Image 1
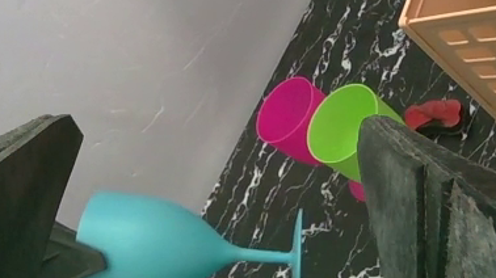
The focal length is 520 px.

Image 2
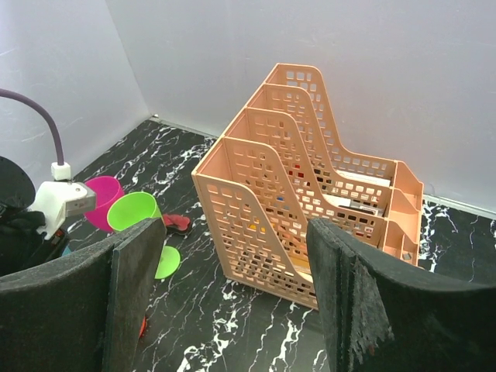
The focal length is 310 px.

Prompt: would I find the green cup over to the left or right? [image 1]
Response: right

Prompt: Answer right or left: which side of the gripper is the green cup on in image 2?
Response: left

